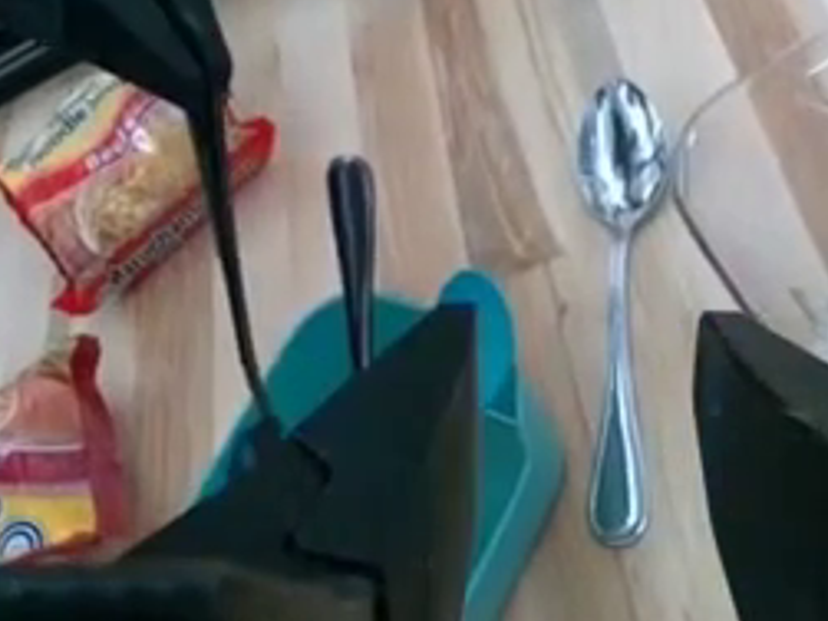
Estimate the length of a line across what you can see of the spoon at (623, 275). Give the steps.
True span ≈ 17.9 cm
Edge pixels: (623, 80), (623, 546)
Span in pixels = 546 − 80 = 466 px
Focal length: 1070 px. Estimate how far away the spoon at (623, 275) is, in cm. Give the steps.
Depth = focal length × true span / span in pixels = 1070 × 17.9 / 466 = 41.1 cm
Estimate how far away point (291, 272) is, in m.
0.495
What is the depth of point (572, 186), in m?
0.447
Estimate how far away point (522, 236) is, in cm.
44.5
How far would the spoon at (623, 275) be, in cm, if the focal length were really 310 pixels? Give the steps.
Depth = focal length × true span / span in pixels = 310 × 17.9 / 466 = 11.9 cm
